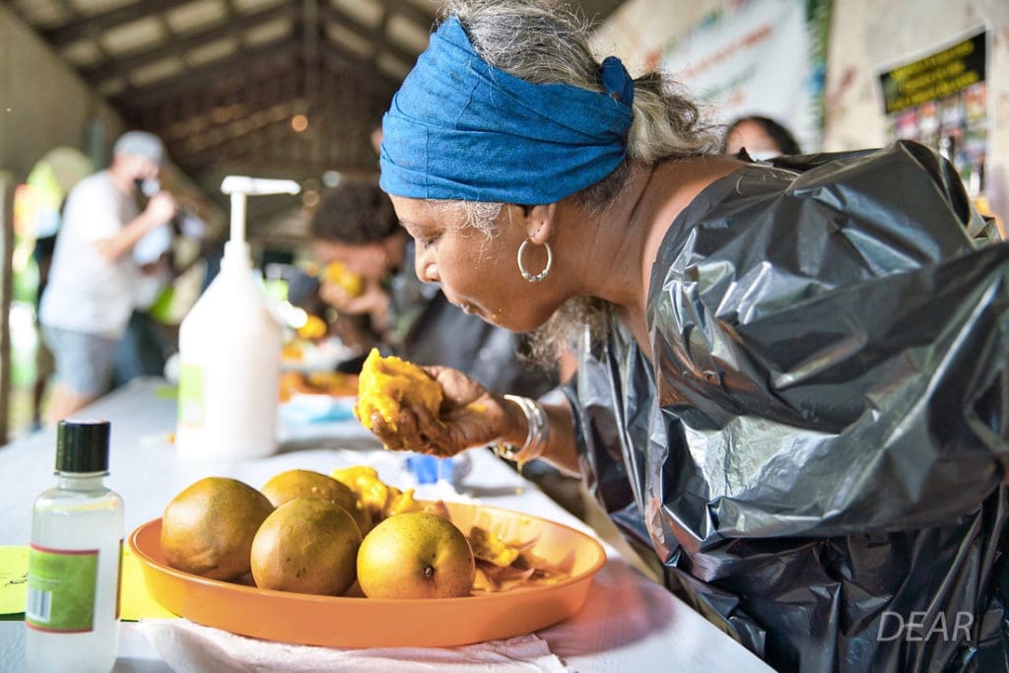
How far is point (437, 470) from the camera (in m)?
1.475
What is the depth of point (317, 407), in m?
2.166
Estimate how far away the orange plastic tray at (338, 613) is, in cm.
74.9
